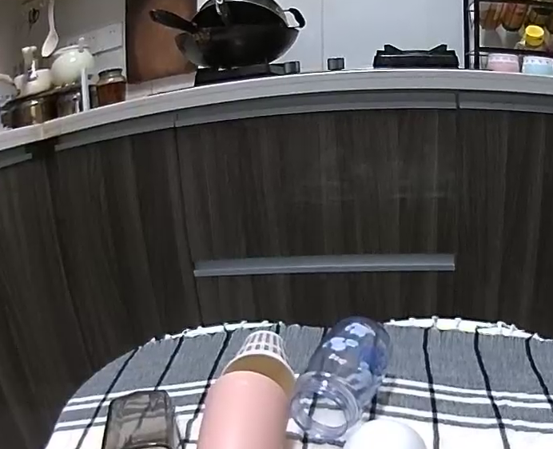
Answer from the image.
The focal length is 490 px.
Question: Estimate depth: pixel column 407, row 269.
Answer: Its depth is about 1.023 metres.

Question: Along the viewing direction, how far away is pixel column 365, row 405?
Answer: Pixel column 365, row 405 sits about 0.405 metres away.

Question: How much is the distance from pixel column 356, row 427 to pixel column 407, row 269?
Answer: About 0.650 metres.

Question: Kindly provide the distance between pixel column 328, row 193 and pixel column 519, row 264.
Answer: About 0.435 metres, straight-line.

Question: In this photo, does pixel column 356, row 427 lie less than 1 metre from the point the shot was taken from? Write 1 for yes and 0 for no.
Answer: 1

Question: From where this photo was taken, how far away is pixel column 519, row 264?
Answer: That's 0.961 metres.

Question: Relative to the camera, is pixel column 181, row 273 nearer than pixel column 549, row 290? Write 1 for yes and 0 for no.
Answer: 0

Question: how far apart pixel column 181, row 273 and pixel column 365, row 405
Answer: About 0.811 metres apart.

